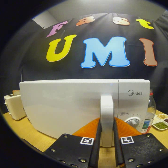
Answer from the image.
Q1. Checking: how far is the surface at (x=62, y=104) from my camera right now in cm?
A1. 15.5 cm.

Q2. depth of the surface at (x=71, y=87)
Use cm.
A2. 14.9 cm.

Q3. Tell me which of the surface at (x=107, y=29) and the surface at (x=77, y=106) sits nearer to the lens.
A3. The surface at (x=77, y=106).

